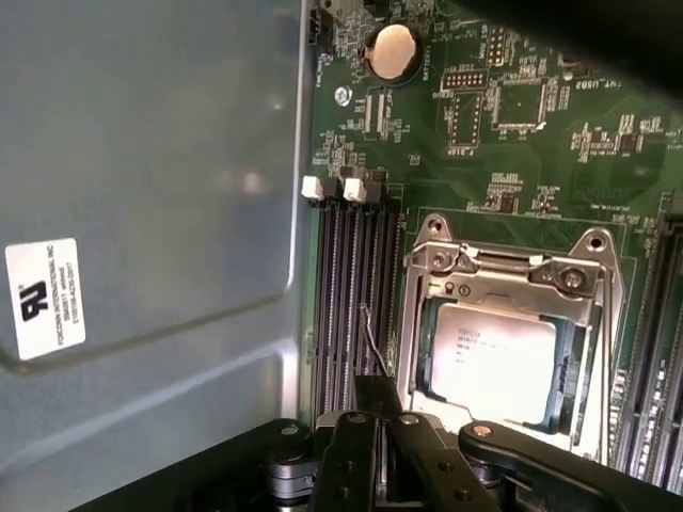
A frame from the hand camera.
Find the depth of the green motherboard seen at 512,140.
149 millimeters or so.
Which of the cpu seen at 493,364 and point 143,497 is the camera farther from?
the cpu seen at 493,364
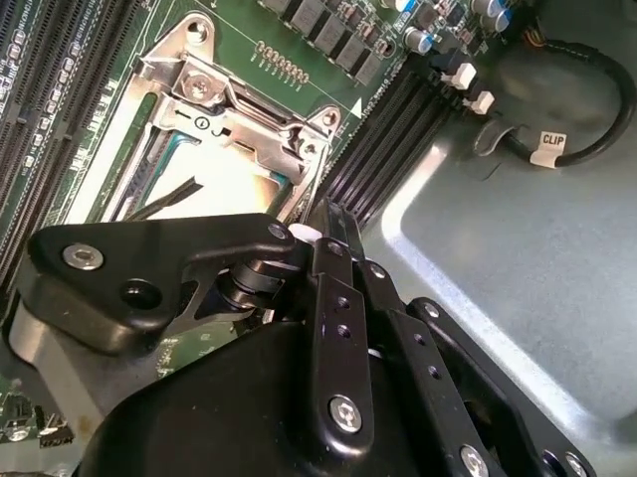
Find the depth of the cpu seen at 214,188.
133 millimeters or so.
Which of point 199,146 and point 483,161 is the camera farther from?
point 483,161
